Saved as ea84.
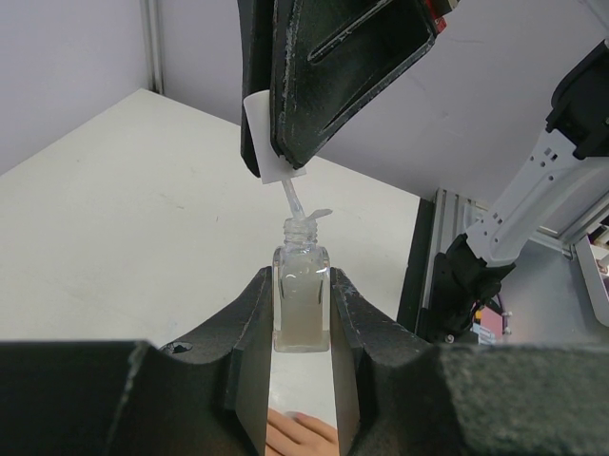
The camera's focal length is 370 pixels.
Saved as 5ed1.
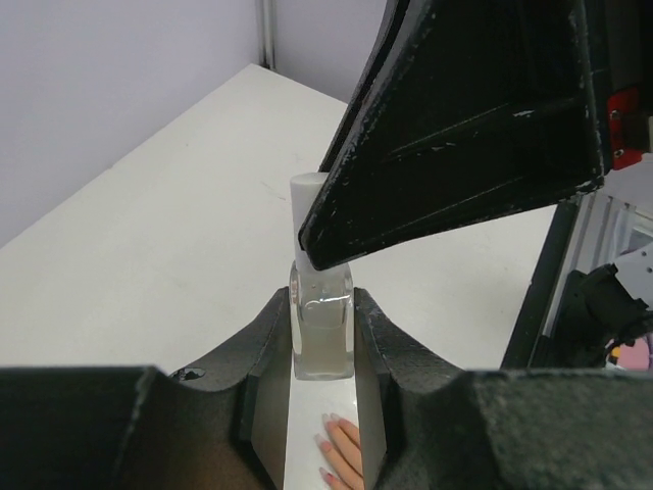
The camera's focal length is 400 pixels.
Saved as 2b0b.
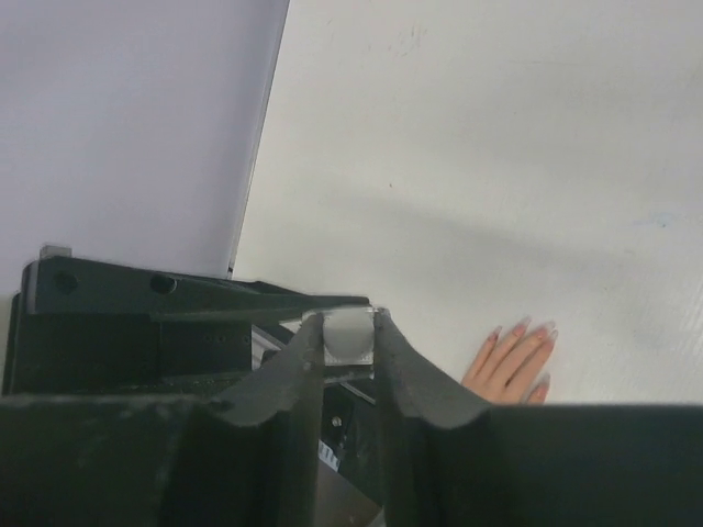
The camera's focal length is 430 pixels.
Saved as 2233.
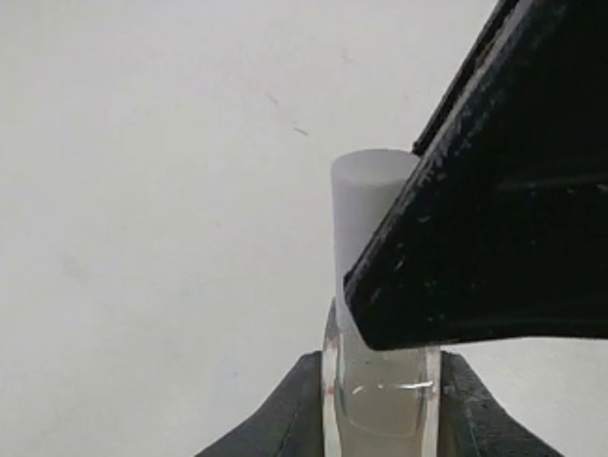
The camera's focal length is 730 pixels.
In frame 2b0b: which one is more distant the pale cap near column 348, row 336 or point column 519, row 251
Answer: point column 519, row 251
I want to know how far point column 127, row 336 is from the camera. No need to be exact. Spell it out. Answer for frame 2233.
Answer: twenty inches
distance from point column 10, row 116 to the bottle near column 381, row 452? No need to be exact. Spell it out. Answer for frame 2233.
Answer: twenty-two inches
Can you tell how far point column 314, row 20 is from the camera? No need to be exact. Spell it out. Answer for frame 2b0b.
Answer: twenty-seven inches
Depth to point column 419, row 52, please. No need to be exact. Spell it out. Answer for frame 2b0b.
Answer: twenty-two inches
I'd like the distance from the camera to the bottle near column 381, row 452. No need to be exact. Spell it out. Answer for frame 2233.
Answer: five inches
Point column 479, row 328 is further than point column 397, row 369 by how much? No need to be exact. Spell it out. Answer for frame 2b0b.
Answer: seventeen inches
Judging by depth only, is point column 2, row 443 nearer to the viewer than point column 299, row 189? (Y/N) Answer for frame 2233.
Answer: Y
